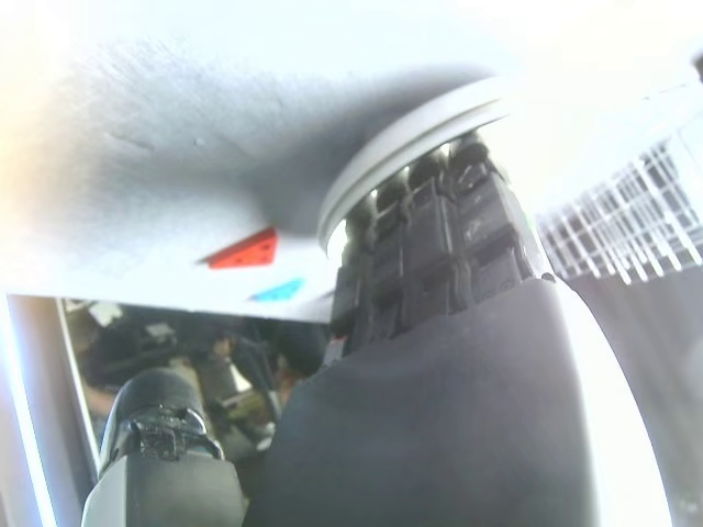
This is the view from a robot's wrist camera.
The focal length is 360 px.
Which one is farther, camera-wise: the spot at pixel (162,83) or the spot at pixel (278,87)? Reply in plain English.
=> the spot at pixel (278,87)
Less than 10 cm between the lens and the spot at pixel (33,496)? Return a boolean.
=> false
Calculate the distance from the spot at pixel (278,87) to the spot at pixel (337,82). Reply in plain English.
=> The distance is about 2.5 cm.
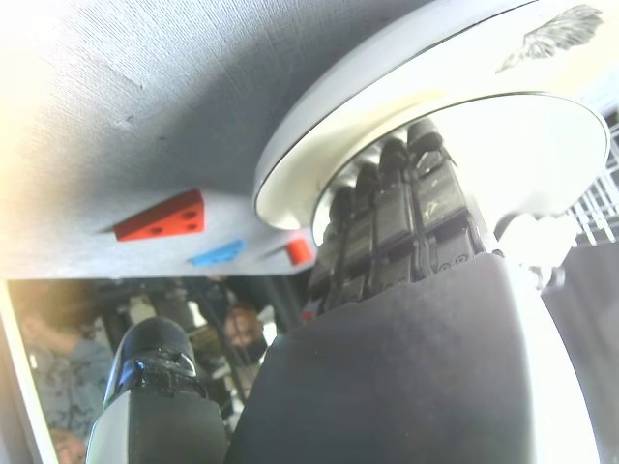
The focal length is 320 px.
Which one is farther, camera-wise: the spot at pixel (80,204) or the spot at pixel (154,133)? Reply in plain English.
=> the spot at pixel (80,204)
Less than 20 cm between the lens and the spot at pixel (210,128)? Return a boolean.
=> true
Calculate the distance from the spot at pixel (69,57) to the spot at pixel (154,133). Reply in plain English.
=> The distance is about 4.0 cm.
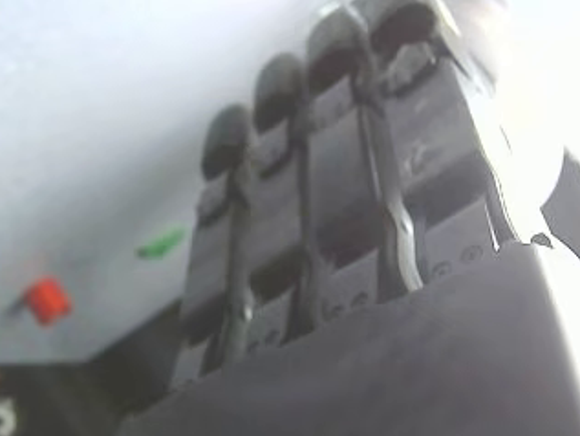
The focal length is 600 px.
Which one is farther, camera-wise: the spot at pixel (83,77) or the spot at pixel (22,30)? Reply in plain English.
=> the spot at pixel (83,77)
Less than 50 cm between the lens and the spot at pixel (96,28)? Return a boolean.
=> true
Calculate the distance from the spot at pixel (83,77) to the spot at pixel (75,77). Reply in plain English.
=> The distance is about 0.4 cm.
